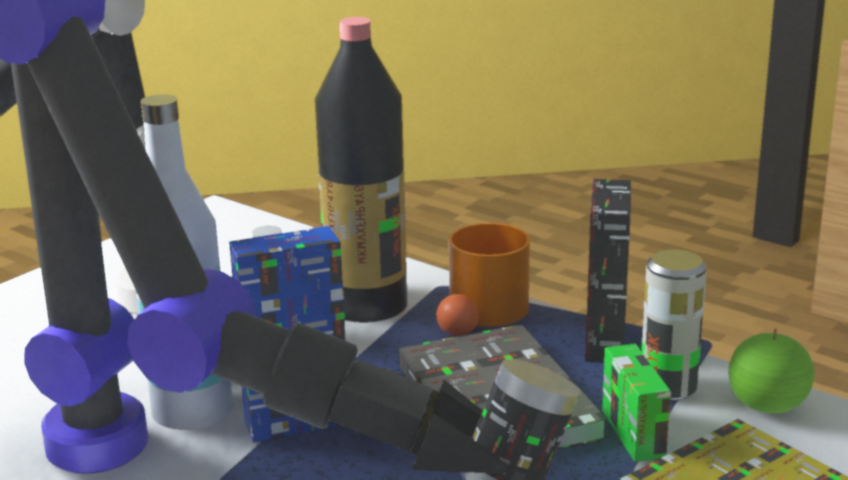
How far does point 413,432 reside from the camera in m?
0.941

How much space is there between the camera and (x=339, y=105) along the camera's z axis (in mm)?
1272

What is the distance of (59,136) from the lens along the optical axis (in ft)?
3.318

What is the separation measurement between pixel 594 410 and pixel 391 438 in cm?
27.6

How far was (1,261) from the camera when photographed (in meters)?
3.172

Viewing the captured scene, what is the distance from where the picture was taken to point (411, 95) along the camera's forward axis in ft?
11.481

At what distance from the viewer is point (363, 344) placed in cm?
132.1

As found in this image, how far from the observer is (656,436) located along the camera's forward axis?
1111mm

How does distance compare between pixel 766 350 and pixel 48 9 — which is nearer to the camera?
pixel 48 9

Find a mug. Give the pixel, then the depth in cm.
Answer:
[491, 274], 132.5 cm

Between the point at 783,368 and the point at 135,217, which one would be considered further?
the point at 783,368

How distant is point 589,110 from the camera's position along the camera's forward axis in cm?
358.4

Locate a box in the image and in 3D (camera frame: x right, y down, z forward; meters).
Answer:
[607,266], at (0.174, 0.025, 1.231)

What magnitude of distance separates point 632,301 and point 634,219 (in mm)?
466

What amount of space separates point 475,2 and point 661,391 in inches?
96.18

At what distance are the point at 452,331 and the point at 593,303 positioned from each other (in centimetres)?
15.2

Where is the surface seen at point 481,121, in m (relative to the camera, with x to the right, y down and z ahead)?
(0.157, -0.324, 3.556)

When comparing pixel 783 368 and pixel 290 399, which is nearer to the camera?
pixel 290 399

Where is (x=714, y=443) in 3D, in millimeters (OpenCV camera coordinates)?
(250, 175, 1119)
